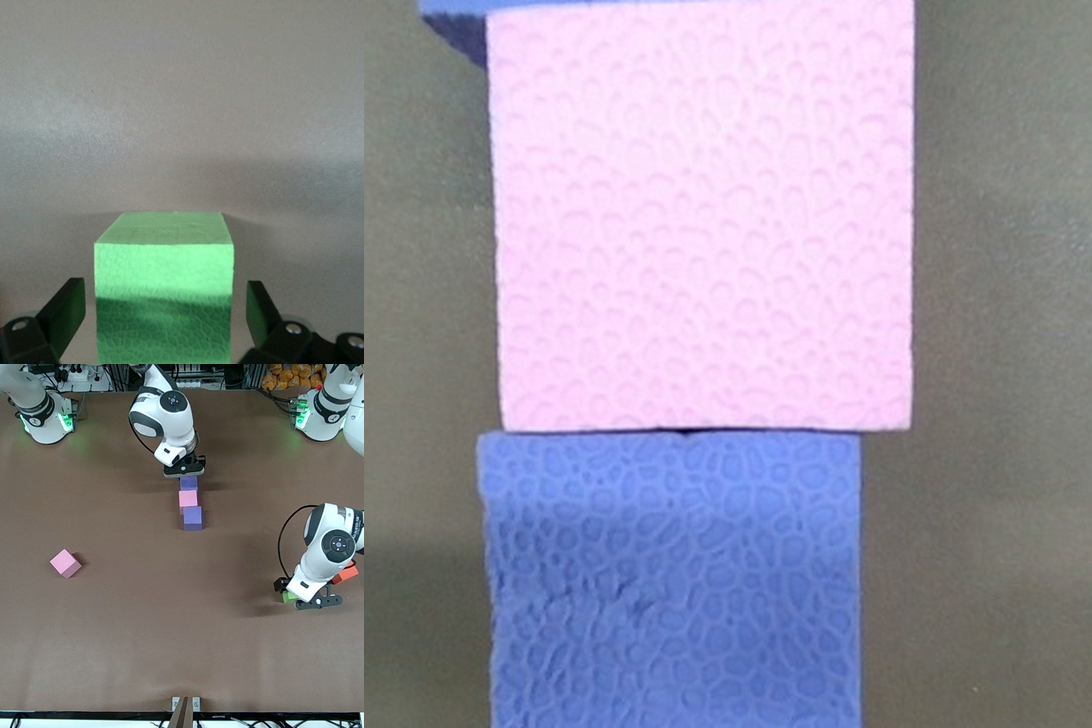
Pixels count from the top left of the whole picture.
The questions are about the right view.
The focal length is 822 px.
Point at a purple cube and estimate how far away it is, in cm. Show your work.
Position in the image: (671, 619)
Opposite edges: (492, 625), (860, 625)
Apparent size = 860 - 492 = 368 px
True size ≈ 5.7 cm
Depth = focal length · true size / apparent size = 822 · 5.7 / 368 = 12.7 cm
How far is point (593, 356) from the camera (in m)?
0.122
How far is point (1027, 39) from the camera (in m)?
0.164
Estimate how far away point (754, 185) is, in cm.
11.8
